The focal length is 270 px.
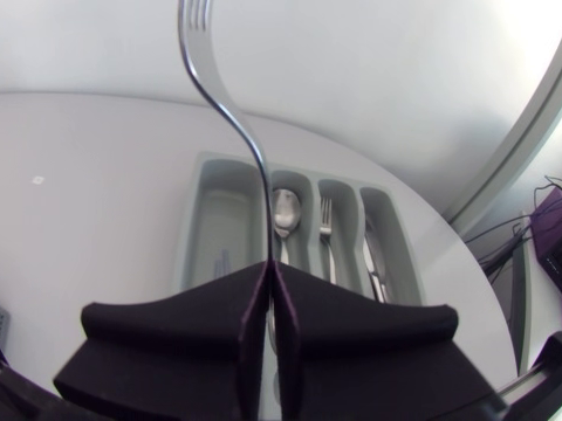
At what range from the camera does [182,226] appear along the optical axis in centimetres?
24.9

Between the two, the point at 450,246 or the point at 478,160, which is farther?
the point at 478,160

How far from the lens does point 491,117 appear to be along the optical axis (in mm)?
542

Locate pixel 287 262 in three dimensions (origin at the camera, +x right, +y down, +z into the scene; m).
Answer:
(0.008, 0.063, 0.319)

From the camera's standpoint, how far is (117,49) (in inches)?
14.97

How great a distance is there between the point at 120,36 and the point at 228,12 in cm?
22.0

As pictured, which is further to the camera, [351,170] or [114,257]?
[351,170]

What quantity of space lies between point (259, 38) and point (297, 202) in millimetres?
315

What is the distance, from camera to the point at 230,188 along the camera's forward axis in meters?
0.354

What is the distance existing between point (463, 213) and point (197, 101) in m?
0.610

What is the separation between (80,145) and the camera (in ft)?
1.097

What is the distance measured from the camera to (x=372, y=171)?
520mm

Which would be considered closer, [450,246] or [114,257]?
[114,257]

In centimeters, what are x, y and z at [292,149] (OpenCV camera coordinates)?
(2.1, -11.3, 48.3)

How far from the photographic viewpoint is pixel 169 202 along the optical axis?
0.325 metres

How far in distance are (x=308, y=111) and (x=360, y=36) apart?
0.647 ft

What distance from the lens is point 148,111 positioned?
43.6 centimetres
